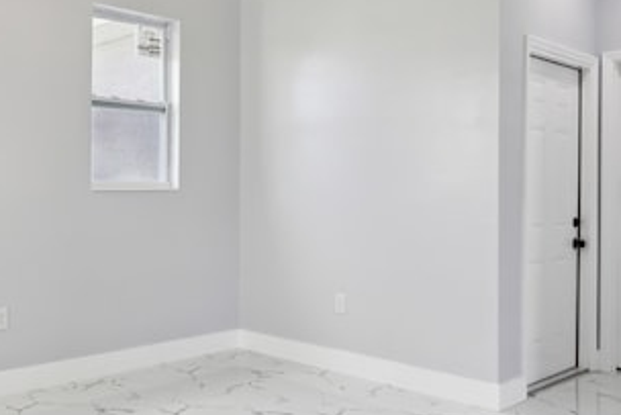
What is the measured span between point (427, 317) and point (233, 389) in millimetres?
1219

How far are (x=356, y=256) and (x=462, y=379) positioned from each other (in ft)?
3.27

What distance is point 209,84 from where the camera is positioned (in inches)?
204

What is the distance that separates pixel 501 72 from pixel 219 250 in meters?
2.30

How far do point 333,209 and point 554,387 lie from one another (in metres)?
1.72

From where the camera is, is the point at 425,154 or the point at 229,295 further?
the point at 229,295

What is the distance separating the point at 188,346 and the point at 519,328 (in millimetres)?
2153

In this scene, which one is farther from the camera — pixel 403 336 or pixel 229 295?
pixel 229 295

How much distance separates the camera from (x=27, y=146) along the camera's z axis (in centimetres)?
408

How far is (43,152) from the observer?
416cm

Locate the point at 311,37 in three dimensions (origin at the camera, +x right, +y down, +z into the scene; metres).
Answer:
(0.00, -1.15, 4.98)

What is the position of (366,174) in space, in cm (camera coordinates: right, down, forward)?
(34, -21, 471)

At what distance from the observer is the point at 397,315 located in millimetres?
4570

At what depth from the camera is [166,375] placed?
4585 millimetres

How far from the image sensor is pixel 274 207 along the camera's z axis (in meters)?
5.24

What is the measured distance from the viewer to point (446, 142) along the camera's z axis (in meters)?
4.34

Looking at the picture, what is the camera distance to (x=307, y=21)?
499 cm

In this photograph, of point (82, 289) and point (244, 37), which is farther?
point (244, 37)

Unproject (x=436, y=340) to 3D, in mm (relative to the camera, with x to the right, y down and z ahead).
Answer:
(713, 769, 4393)

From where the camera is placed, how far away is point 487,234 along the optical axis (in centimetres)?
417

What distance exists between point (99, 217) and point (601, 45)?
11.4 ft
